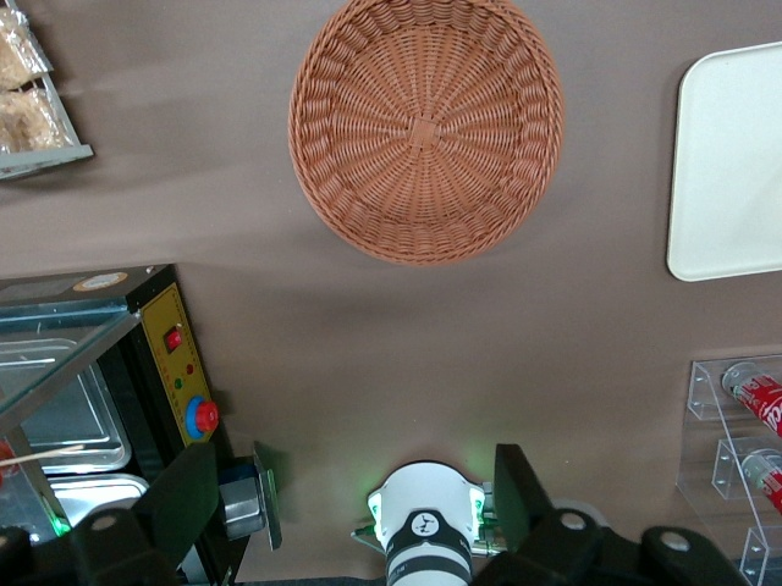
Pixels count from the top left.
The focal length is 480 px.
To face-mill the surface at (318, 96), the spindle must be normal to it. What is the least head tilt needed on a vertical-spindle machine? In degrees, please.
56
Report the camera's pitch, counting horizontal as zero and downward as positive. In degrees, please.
67
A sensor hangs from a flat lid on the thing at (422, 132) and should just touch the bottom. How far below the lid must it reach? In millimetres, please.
45
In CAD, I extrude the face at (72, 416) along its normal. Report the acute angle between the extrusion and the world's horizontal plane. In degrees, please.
87
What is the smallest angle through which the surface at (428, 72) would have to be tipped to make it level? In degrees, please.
1
